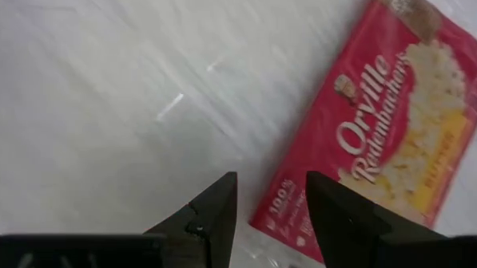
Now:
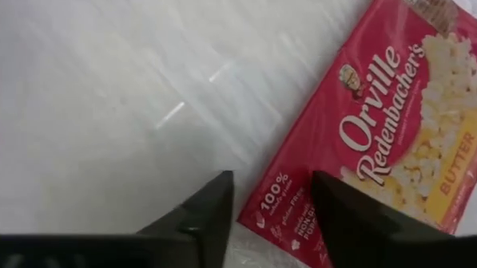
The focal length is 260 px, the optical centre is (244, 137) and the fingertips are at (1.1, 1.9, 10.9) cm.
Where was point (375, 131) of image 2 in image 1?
[367, 134]
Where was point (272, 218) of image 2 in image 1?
[280, 220]
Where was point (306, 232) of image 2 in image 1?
[309, 229]
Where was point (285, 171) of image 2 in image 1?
[290, 177]
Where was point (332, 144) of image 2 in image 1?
[330, 149]
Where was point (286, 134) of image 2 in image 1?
[289, 141]
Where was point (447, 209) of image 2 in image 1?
[430, 200]
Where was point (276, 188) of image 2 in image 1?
[282, 193]
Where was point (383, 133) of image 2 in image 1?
[375, 136]
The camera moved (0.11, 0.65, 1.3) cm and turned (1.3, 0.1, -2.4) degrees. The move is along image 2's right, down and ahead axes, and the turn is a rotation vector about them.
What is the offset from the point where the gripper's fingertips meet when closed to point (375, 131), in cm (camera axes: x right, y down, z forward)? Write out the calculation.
In image 1: (367, 134)
Lens distortion: small
With the camera's turn undone = (367, 134) rotated by (-1.3, -0.1, 2.4) degrees = (366, 145)
Parallax in y = 145 - 131 = 14 px
Pixels from centre = 145 - 137 = 8 px
Depth = (focal length × move down - pixels from centre × move ahead) / parallax = (260 × 0.65 - 8 × 1.3) / 14 = (169 - 10.4) / 14 = 158.6 / 14 = 11.3 cm
Right of the camera = (x - centre x) × depth / focal length = (375 - 244) × 11.3 / 260 = 5.7 cm
Down from the camera = (y - centre y) × depth / focal length = (131 - 137) × 11.3 / 260 = -0.3 cm
From the fingertips = (right, down, depth) - fingertips = (5.7, -0.3, 11.3) - (1.1, 1.9, 10.9) = (4.6, -2.2, 0.4) cm
Between the fingers? no
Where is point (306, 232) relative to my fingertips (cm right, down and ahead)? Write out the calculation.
In image 1: (309, 229)
Lens distortion: small
With the camera's turn undone = (309, 229) rotated by (-1.3, -0.1, 2.4) degrees = (305, 238)
Parallax in y = 238 - 232 = 6 px, too small to triangulate
Depth by eye ≈ 9.5 cm
Right of the camera = (x - centre x) × depth / focal length = (306 - 244) × 9.5 / 260 = 2.3 cm
Down from the camera = (y - centre y) × depth / focal length = (232 - 137) × 9.5 / 260 = 3.5 cm
From the fingertips = (right, down, depth) - fingertips = (2.3, 3.5, 9.5) - (1.1, 1.9, 10.9) = (1.2, 1.6, -1.4) cm
Between the fingers? maybe
